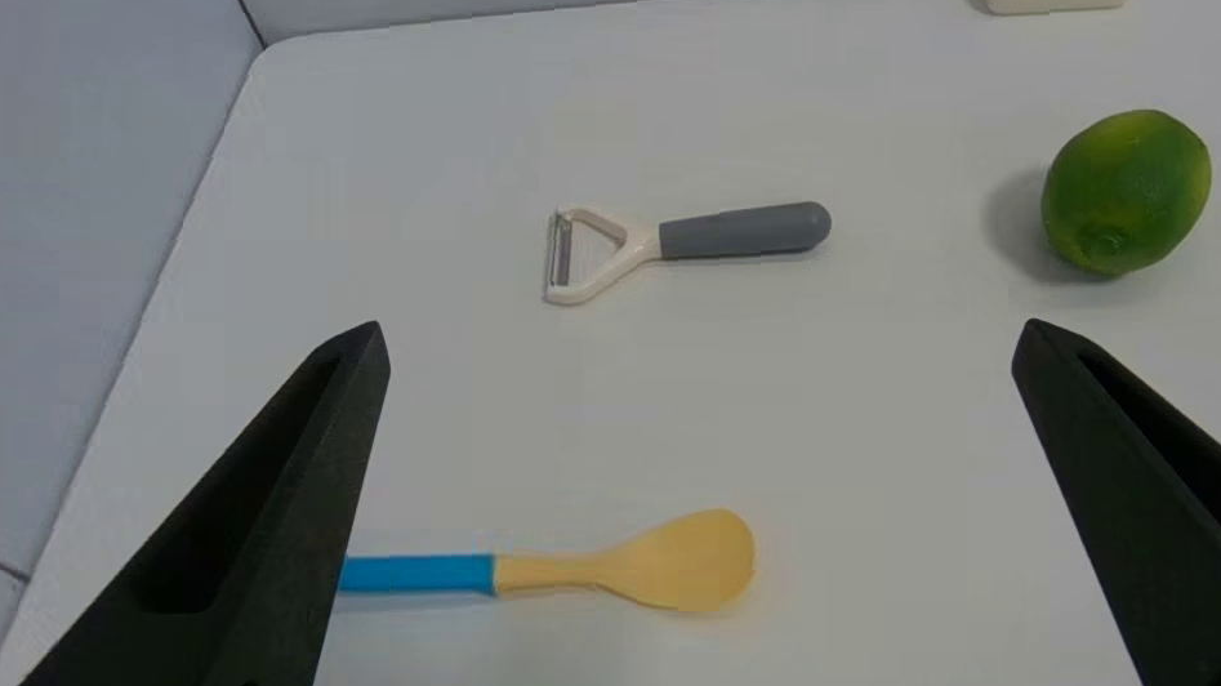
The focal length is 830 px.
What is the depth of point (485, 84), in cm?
52.7
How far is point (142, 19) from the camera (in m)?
0.458
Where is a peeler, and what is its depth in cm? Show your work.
Pixel: (766, 230)
Endpoints: (548, 256), (805, 250)
Apparent size = √((805 - 548)² + (256 - 250)²) = 257 px
Physical size ≈ 13.2 cm
Depth = focal length × physical size / apparent size = 830 × 13.2 / 257 = 42.6 cm
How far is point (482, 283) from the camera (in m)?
0.430
